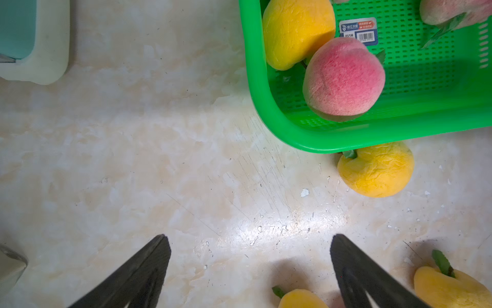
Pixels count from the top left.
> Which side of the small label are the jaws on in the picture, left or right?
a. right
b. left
b
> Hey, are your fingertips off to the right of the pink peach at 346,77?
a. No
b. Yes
a
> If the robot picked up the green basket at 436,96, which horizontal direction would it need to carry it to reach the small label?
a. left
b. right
a
